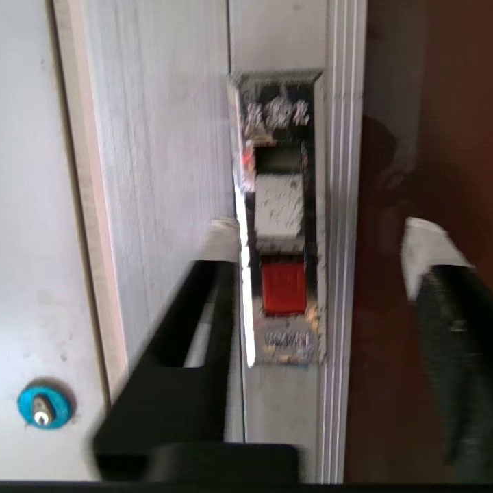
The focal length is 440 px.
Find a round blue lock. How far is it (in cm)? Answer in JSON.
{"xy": [44, 402], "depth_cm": 40.8}
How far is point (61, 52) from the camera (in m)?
0.318
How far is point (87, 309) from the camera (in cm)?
38.7
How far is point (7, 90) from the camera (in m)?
0.329
